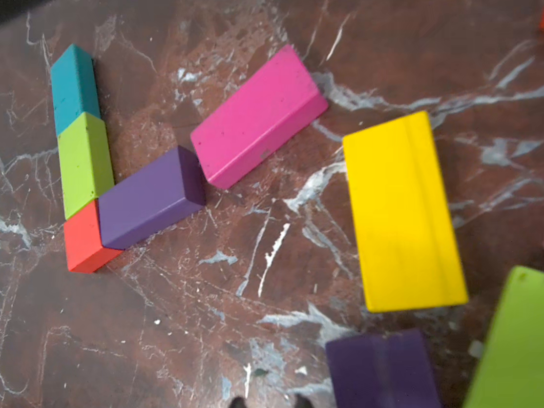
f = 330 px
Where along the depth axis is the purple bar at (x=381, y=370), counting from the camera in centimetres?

Approx. 10.1 cm

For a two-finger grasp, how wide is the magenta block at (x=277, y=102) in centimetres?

Approx. 3.1 cm

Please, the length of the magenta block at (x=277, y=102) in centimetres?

Approx. 6.0 cm

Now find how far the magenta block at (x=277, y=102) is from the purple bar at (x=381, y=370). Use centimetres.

Approx. 10.2 cm

